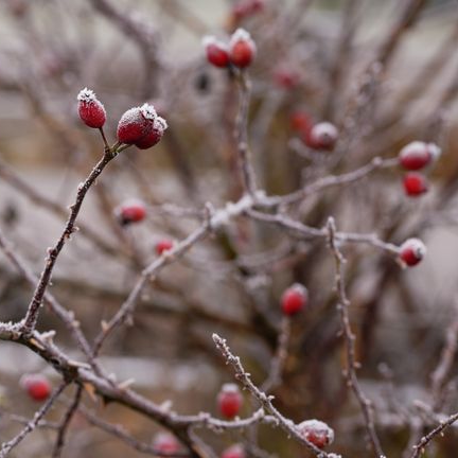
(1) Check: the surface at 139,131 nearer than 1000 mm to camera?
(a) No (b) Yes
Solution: (b) Yes
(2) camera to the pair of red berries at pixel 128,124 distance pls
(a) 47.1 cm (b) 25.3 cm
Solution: (a) 47.1 cm
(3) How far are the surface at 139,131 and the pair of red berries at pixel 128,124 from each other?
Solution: 0.5 cm.
